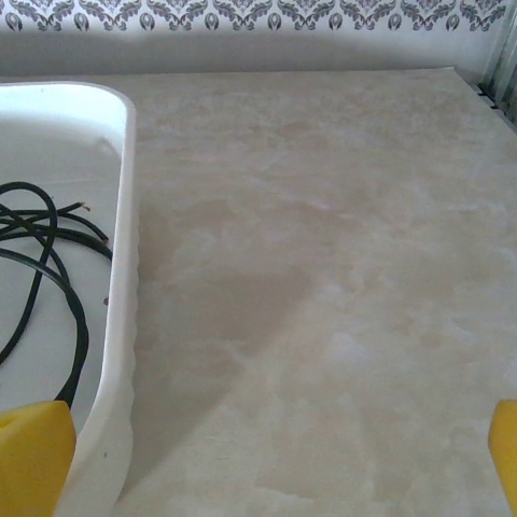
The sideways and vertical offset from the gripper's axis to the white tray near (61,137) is thirteen centimetres left and three centimetres up.
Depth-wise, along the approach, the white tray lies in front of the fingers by nineteen centimetres.
